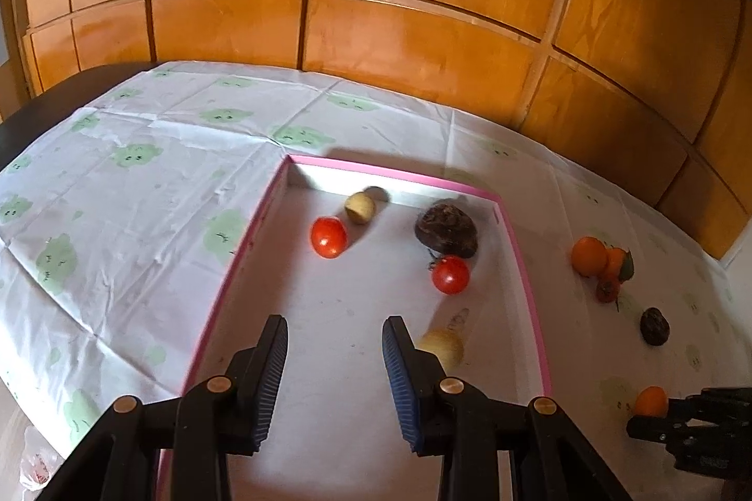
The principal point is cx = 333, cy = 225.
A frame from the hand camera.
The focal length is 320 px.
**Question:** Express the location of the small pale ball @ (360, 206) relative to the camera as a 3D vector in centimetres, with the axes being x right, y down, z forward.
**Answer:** (2.0, -2.4, 23.3)

